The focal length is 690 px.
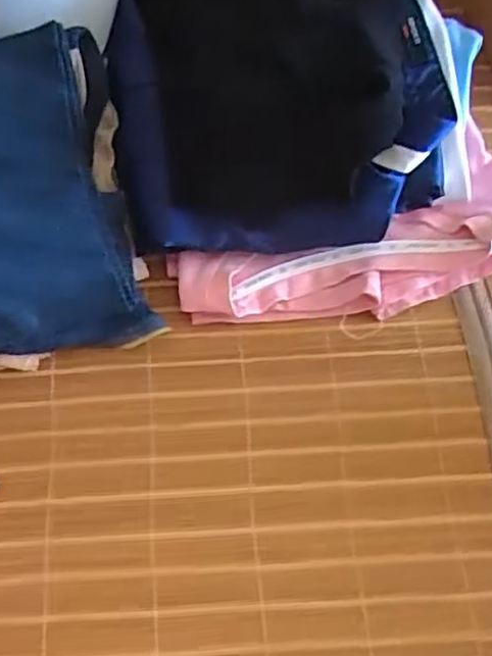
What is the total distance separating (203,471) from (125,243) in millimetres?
154

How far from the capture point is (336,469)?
0.427 meters

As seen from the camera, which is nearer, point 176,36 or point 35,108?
point 35,108

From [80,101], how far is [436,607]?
0.381 m

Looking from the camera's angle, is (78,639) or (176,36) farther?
(176,36)

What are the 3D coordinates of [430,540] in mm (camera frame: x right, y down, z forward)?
(107, 123, 412)

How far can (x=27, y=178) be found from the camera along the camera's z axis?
1.391 ft

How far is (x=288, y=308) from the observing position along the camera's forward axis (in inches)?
17.98

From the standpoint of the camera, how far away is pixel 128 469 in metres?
0.430

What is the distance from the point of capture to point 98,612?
394 mm

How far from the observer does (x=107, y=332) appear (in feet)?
1.435

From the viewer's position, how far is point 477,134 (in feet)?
1.599

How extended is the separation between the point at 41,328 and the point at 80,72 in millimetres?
173

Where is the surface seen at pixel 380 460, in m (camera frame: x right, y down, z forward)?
(0.082, 0.081, 0.428)

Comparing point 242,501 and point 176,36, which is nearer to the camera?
point 242,501

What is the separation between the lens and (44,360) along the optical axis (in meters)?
0.442

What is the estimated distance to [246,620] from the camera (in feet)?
1.298

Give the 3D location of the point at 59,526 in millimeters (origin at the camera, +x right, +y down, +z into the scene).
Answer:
(-113, 120, 416)

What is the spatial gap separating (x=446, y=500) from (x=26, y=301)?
0.280 metres

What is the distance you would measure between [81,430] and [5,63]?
242mm

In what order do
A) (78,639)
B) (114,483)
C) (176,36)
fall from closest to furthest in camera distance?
(78,639) → (114,483) → (176,36)

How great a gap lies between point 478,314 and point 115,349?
0.238m

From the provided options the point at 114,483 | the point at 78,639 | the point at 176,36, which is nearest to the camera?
the point at 78,639
